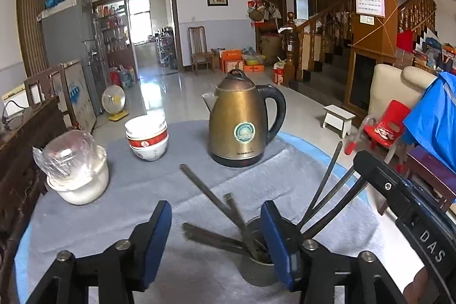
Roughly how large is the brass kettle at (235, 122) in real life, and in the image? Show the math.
Real size ≈ 22.0 cm
Edges: (216, 162), (254, 84)
Size in the image = √((254 - 216)² + (162 - 84)²) = 87 px
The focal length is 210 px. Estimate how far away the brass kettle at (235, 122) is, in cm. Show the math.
Depth = focal length × real size / size in the image = 210 × 22.0 / 87 = 53.1 cm
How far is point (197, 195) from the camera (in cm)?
46.1
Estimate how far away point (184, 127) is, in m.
0.748
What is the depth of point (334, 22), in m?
2.536
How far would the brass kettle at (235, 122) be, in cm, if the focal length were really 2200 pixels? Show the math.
Depth = focal length × real size / size in the image = 2200 × 22.0 / 87 = 556.3 cm
